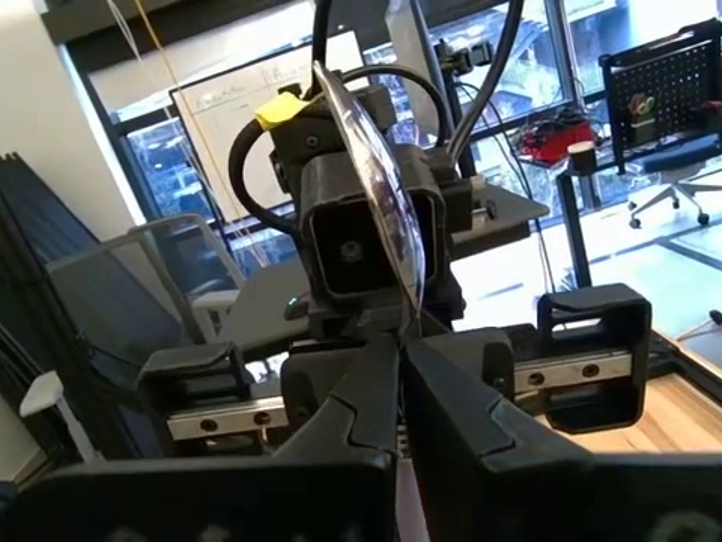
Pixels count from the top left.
The distance from the camera to point [615, 161] is 7.0 ft.
Depth-wise, of the shiny bowl at [376, 197] and point [458, 256], the nearer is the shiny bowl at [376, 197].
Between point [634, 244] and point [98, 425], the one closer to the camera is point [98, 425].
As the crow flies, the shiny bowl at [376, 197] to point [220, 298] is 6.4 ft.
Point [0, 447] lies at roughly 8.5 ft from the camera.
